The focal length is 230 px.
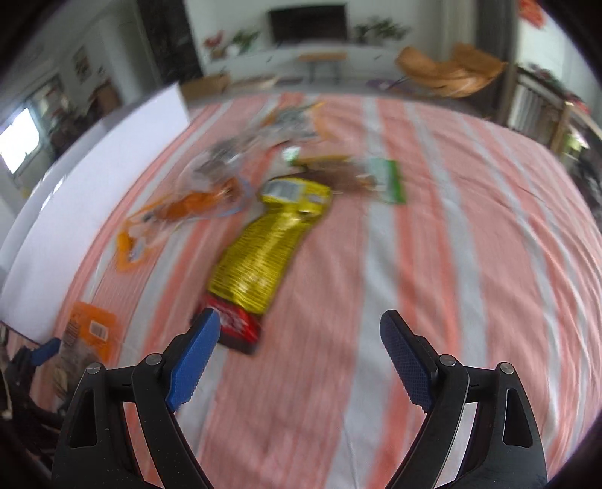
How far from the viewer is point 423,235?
18.2 centimetres

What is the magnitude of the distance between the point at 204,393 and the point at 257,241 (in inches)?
4.84

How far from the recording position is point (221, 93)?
7.025ft

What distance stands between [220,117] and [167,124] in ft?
0.352

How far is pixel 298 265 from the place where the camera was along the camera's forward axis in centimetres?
18.2

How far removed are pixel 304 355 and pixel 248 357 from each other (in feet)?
0.126

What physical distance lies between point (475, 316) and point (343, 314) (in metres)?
0.107

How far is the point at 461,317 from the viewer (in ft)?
0.450

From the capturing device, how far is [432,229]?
0.184 meters

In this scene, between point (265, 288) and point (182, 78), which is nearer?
point (265, 288)

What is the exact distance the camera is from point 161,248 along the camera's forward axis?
210 millimetres

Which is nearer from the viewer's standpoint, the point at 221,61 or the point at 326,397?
the point at 326,397

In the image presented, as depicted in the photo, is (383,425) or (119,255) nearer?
(383,425)

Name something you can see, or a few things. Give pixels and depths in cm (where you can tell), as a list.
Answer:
- yellow snack packet [260, 255]: 17.4 cm
- orange-topped pouch [90, 331]

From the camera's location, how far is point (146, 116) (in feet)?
0.933

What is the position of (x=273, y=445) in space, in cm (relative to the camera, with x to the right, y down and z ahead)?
(-1.5, 12.4, 10.7)

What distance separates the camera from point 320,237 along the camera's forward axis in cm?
19.4

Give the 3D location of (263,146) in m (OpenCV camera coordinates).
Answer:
(-0.040, -0.119, 0.249)
